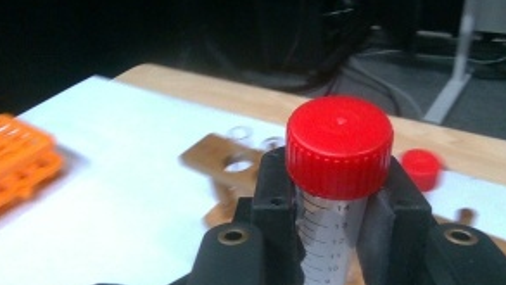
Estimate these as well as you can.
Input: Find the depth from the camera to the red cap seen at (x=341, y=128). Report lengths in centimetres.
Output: 6.4 centimetres
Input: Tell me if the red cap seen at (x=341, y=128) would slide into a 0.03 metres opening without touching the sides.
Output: yes
